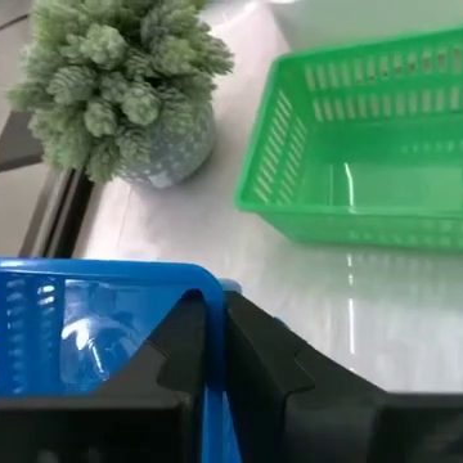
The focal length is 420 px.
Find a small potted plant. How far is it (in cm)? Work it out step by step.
Position in the image: (124, 58)
Edges: (25, 79), (210, 97)
Apparent size = sqrt((210 - 25)**2 + (97 - 79)**2) = 186 px
True size ~ 11.4 cm
Distance from the camera = focal length * true size / apparent size = 420 * 11.4 / 186 = 25.7 cm
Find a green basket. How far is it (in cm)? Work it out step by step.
Position in the image: (416, 148)
Edges: (408, 36), (408, 246)
Apparent size = 246 - 36 = 210 px
True size ~ 11.4 cm
Distance from the camera = focal length * true size / apparent size = 420 * 11.4 / 210 = 22.8 cm
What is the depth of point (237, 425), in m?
0.083
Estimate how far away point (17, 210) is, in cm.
188.4
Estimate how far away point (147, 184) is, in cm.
31.9
